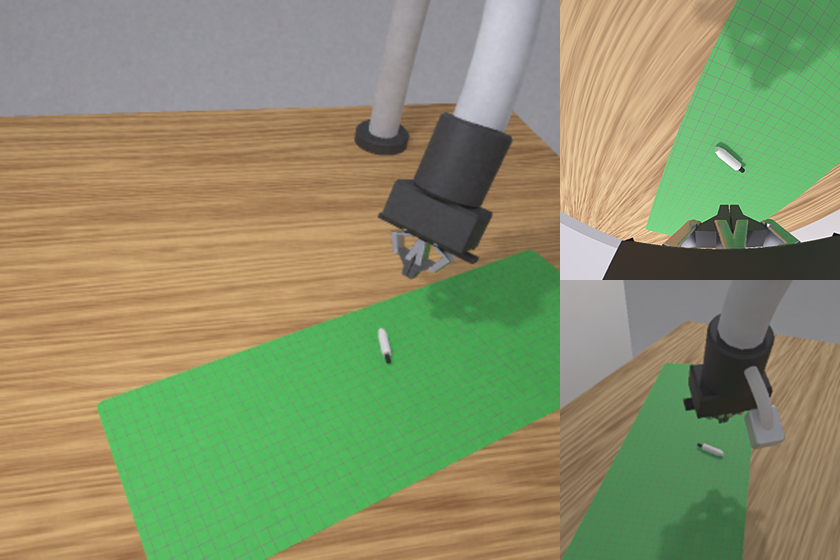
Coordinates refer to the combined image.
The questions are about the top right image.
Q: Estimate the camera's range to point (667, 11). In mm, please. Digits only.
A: 103
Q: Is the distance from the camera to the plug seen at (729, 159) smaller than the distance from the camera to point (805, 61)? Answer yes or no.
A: no
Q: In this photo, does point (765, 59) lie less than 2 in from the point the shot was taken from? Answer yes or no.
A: no
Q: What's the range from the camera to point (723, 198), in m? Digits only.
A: 0.251
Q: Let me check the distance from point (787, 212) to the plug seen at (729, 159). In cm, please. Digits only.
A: 19.5
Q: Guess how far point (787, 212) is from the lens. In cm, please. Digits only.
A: 28.1
